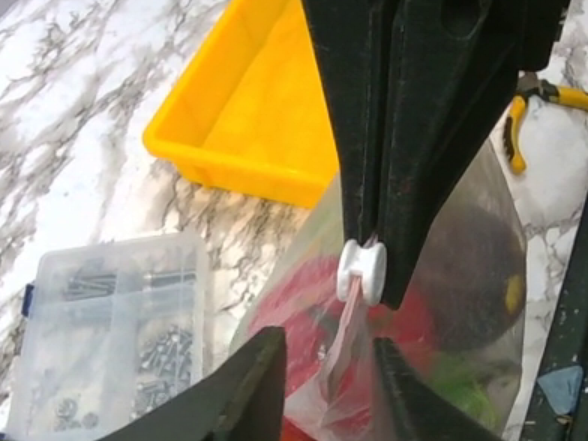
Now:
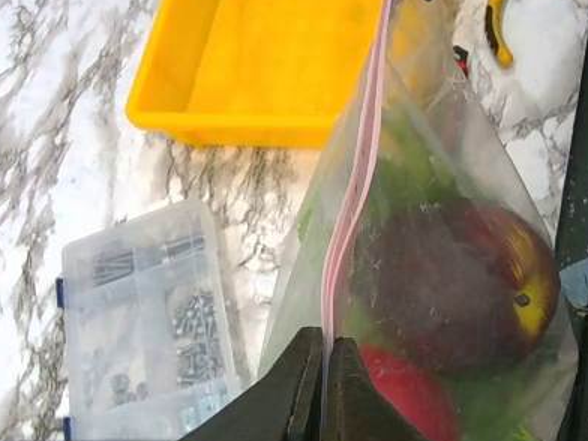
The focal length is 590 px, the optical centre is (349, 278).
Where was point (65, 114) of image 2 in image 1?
[73, 130]
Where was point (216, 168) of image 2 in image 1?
[218, 211]
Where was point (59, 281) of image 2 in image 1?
[29, 287]
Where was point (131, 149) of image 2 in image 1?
[134, 176]
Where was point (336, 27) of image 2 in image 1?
hidden
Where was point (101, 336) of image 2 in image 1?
[57, 355]
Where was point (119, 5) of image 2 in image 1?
[153, 43]
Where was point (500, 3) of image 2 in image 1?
[519, 117]
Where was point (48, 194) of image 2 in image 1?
[36, 202]
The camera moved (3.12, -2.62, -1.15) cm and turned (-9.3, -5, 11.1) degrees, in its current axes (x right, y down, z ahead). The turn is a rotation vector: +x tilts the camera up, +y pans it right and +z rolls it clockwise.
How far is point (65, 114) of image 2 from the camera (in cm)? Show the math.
Match in image 1: (73, 130)
Lens distortion: small
Corrected for the turn = (73, 130) rotated by (9.3, 5, -11.1) degrees = (90, 85)
Shift in y = 85 - 114 = -29 px
Pixels from centre = 85 - 278 = -193 px
Depth = (focal length * move down - pixels from centre * move ahead) / shift = (590 * (-2.62) - (-193) * (-1.15)) / (-29) = (-1545.8 - 221.95) / (-29) = -1767.75 / (-29) = 61.0 cm
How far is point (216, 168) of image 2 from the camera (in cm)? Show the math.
Match in image 1: (218, 211)
Lens distortion: small
Corrected for the turn = (218, 211) rotated by (9.3, 5, -11.1) degrees = (248, 136)
Shift in x = 248 - 216 = 32 px
Pixels from centre = 248 - 349 = -101 px
Depth = (focal length * move right - pixels from centre * move ahead) / shift = (590 * 3.12 - (-101) * (-1.15)) / 32 = (1840.8 - 116.15) / 32 = 1724.65 / 32 = 53.9 cm
